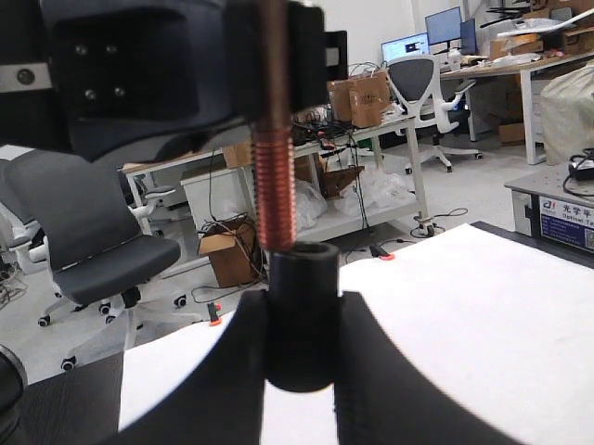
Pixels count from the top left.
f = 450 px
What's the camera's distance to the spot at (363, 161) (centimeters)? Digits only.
314.8
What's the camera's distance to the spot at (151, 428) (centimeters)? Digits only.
6.4
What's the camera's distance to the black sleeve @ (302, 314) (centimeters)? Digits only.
10.2
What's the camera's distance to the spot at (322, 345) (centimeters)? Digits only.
10.3
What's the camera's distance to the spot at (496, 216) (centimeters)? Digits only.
258.8
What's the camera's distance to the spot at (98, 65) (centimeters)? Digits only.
11.6
